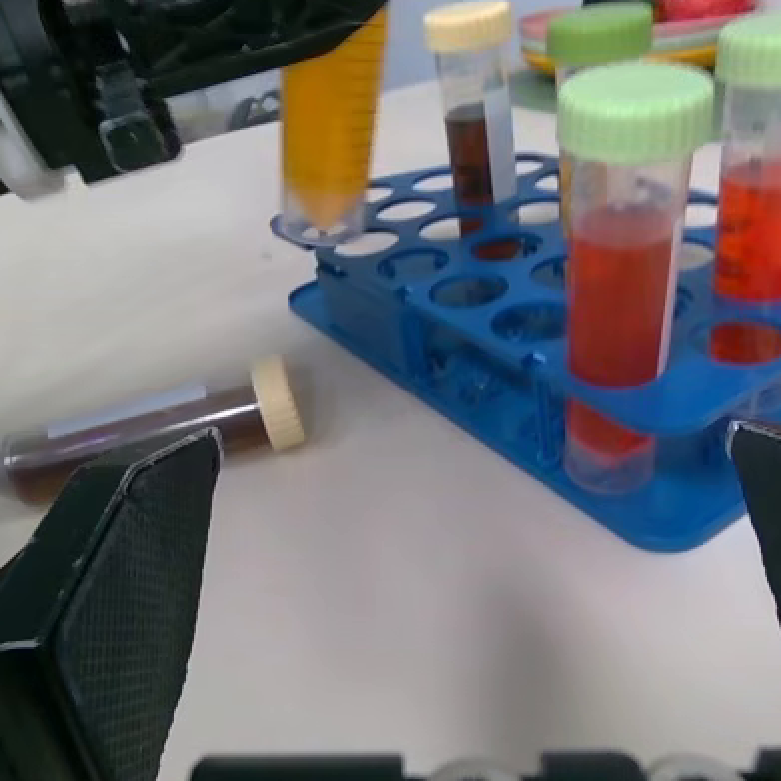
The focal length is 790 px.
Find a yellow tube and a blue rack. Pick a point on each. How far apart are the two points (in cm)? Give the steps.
Yellow tube: at (328, 90), depth ≈ 20.4 cm
Blue rack: at (462, 324), depth ≈ 24.6 cm
Difference in the image plane ≈ 6.6 cm
Depth difference = 24.6 - 20.4 = 4.2 cm
Straight-line distance = √(difference in the image plane² + depth difference²) = √(6.6² + 4.2²) = 7.8 cm
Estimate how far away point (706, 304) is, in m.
0.236
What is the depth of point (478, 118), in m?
0.309
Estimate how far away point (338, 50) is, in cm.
19.0
